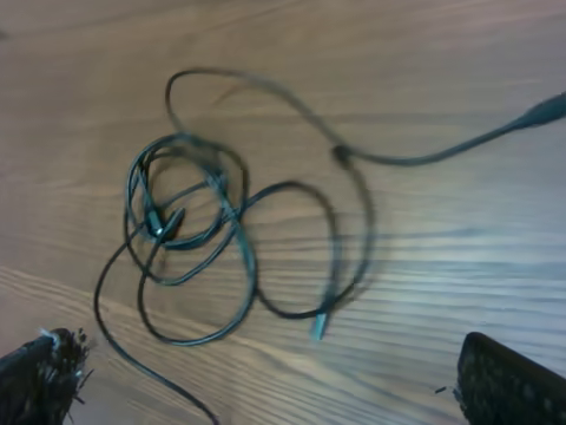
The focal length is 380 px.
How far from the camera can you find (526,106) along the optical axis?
290mm

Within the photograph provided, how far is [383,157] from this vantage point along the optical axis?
0.323 m

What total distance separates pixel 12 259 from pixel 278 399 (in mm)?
400

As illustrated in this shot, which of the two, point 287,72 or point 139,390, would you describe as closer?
point 139,390

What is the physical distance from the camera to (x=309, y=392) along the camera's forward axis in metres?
0.291

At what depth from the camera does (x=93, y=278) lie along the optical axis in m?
0.413

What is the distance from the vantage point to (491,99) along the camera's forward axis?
301mm

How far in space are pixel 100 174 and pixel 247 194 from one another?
0.211m

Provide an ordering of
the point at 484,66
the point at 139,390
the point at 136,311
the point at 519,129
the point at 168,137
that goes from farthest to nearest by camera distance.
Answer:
the point at 168,137 → the point at 136,311 → the point at 139,390 → the point at 484,66 → the point at 519,129

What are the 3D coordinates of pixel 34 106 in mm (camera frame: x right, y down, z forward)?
(-376, -160, 566)

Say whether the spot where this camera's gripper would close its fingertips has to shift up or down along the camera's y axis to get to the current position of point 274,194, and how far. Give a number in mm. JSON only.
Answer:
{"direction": "up", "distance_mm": 51}

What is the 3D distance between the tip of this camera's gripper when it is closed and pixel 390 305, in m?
0.211

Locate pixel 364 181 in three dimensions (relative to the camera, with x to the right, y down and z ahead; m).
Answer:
(0.069, -0.026, 0.323)

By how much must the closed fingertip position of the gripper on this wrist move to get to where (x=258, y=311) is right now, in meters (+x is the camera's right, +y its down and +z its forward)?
(-0.018, 0.049, 0.231)

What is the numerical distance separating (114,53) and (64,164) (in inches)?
6.66

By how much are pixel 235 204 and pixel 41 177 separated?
31.5cm

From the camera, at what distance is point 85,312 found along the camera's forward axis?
0.404 meters

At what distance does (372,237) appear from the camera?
0.307 meters

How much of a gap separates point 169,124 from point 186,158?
0.058 m

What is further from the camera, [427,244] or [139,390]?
[139,390]

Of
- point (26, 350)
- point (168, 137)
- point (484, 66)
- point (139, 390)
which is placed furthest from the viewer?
point (168, 137)

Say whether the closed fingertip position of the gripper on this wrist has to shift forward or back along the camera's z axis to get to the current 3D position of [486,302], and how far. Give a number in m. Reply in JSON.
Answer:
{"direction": "forward", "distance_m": 0.168}

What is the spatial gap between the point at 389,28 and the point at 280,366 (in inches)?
12.44

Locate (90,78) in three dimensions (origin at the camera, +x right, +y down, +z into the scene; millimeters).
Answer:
(-272, -189, 529)

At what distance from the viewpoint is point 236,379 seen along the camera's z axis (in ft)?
1.039

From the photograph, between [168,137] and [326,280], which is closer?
[326,280]

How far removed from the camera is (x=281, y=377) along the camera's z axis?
303 mm
